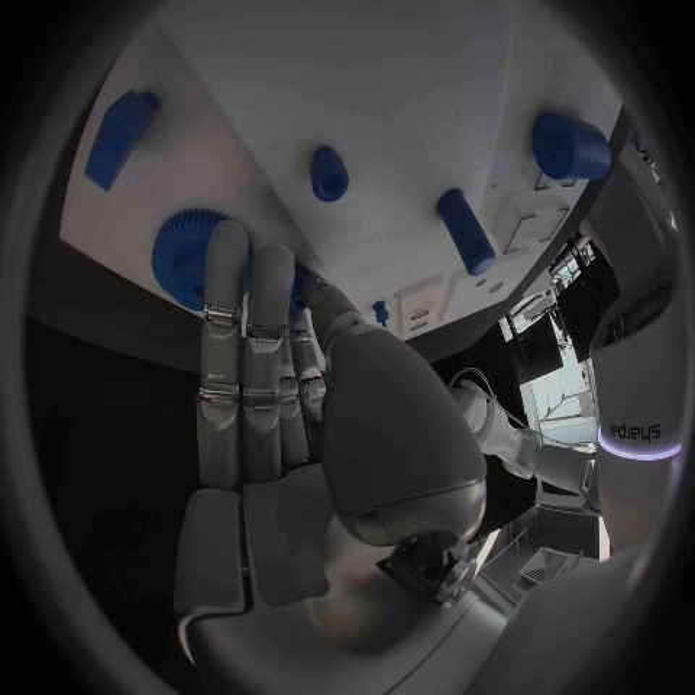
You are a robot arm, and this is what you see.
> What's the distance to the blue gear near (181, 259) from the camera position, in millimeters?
About 75 mm
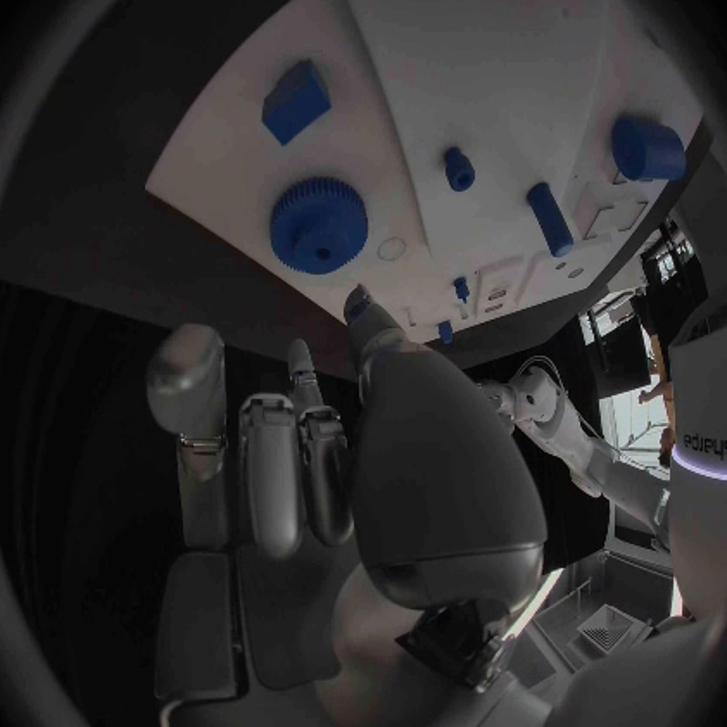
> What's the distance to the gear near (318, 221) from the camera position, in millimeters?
About 116 mm
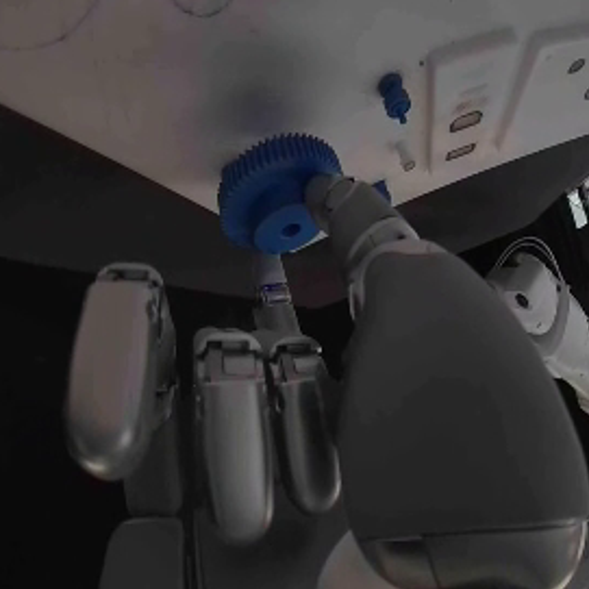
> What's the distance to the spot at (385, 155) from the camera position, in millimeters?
About 199 mm
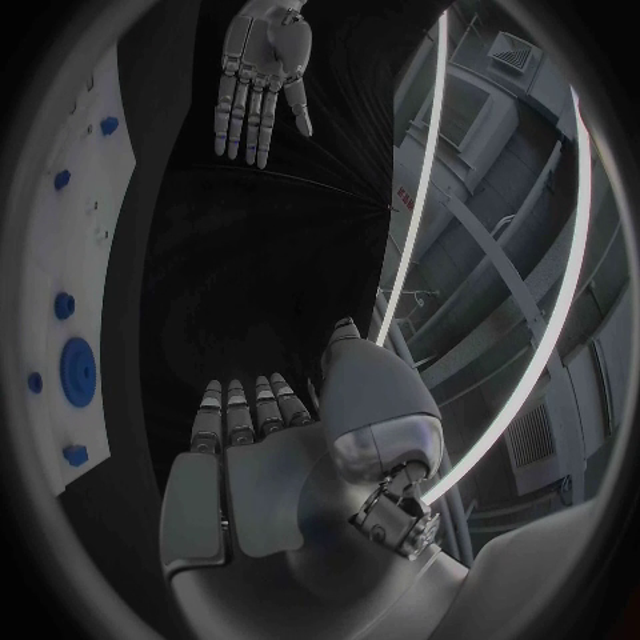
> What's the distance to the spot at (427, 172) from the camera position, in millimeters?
About 1036 mm
